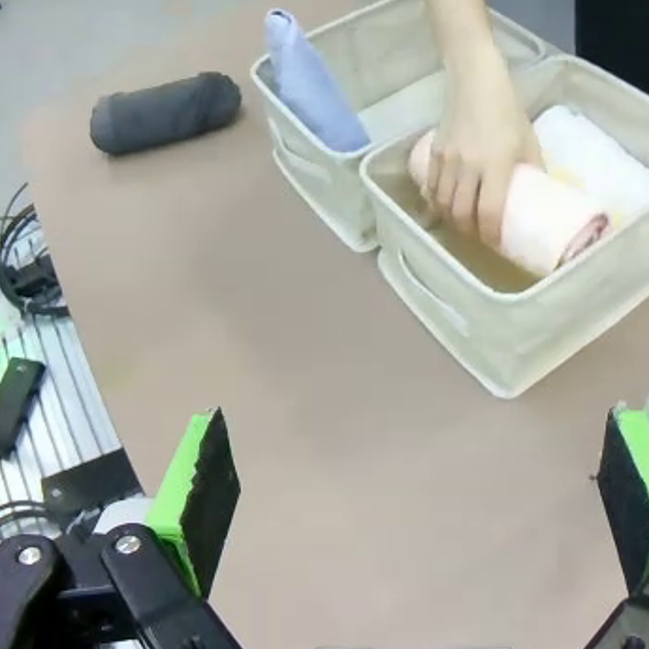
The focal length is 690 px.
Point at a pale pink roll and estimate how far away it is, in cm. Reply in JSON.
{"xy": [537, 217], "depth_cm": 55.7}
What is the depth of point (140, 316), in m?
0.716
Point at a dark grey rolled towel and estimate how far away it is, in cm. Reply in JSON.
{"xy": [164, 115], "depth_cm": 85.7}
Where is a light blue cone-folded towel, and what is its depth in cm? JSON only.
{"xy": [315, 81], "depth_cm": 72.0}
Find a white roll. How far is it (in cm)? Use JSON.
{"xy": [602, 155], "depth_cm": 68.8}
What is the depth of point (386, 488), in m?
0.566
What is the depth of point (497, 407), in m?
0.605
